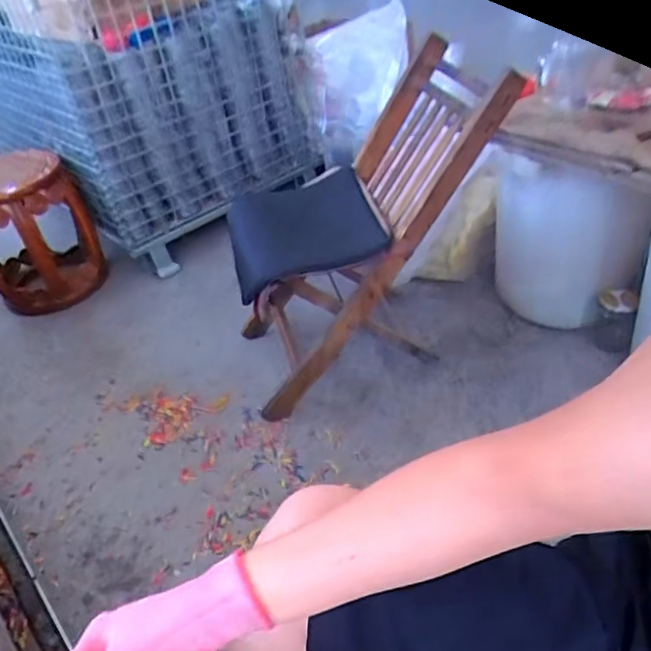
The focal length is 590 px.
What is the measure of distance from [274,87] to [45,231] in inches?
30.90

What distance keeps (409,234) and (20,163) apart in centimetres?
127.8

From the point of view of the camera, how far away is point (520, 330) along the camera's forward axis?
1.370 metres

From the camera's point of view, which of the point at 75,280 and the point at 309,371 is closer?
the point at 309,371

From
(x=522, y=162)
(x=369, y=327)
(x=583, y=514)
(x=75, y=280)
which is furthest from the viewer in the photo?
(x=75, y=280)

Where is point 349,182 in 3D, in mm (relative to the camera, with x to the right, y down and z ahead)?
(53, -311, 1296)

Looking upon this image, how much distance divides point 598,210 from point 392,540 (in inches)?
35.33

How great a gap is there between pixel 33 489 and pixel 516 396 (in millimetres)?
1022

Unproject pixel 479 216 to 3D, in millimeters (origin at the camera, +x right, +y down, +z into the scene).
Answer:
(380, -269, 1464)

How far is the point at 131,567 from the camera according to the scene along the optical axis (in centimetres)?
107.1

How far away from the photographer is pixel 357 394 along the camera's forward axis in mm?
1362

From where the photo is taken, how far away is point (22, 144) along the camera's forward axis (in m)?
1.797

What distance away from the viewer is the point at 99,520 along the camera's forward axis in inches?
44.99

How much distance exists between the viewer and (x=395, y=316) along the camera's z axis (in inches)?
55.49

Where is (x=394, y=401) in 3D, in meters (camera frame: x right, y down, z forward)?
(0.152, 0.167, 1.308)

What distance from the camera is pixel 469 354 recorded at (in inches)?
53.35

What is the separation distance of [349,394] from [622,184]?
697mm

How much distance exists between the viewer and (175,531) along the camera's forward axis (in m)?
1.109

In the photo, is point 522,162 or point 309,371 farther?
point 309,371

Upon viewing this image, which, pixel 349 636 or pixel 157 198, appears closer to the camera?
pixel 349 636

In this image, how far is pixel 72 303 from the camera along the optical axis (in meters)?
1.653

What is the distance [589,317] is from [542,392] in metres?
0.213

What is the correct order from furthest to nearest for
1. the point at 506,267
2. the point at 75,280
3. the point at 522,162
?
the point at 75,280 > the point at 506,267 > the point at 522,162
